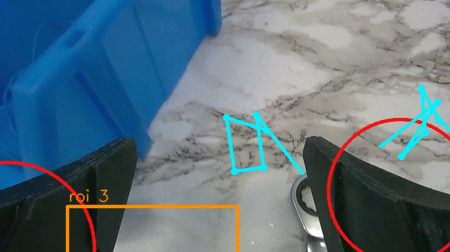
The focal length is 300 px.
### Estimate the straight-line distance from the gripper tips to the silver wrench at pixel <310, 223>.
It measures 8.0 cm.

